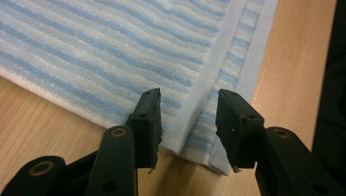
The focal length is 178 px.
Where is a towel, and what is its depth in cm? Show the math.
Location: (122, 49)
Edge pixels: (24, 87), (254, 87)
Size in pixels = 254 - 24 = 230 px
True size: about 18.6 cm
Depth = focal length * true size / size in pixels = 178 * 18.6 / 230 = 14.4 cm
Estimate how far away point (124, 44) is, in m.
0.155
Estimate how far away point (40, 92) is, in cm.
13.4
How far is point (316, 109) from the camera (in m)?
0.158
